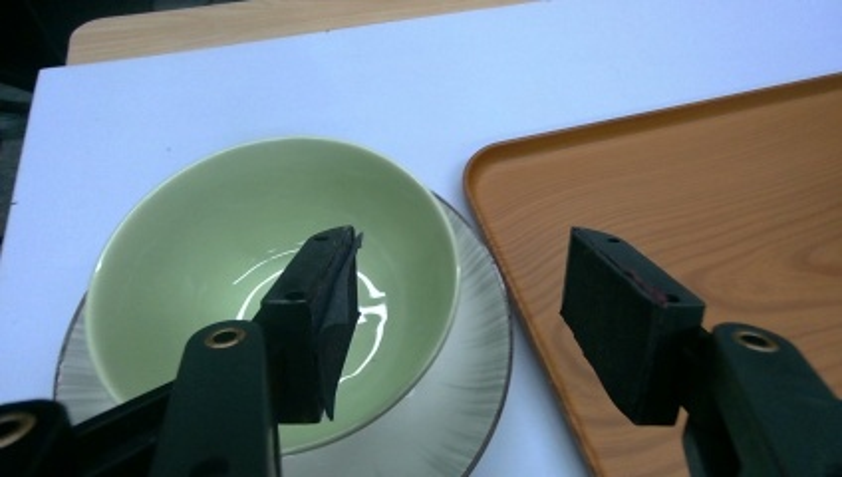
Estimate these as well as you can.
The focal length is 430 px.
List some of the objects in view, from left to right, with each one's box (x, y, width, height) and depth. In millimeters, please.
grey plate: [56, 201, 456, 276], 170 mm
light green bowl: [85, 139, 374, 314], 182 mm
brown wooden tray: [465, 76, 377, 399], 266 mm

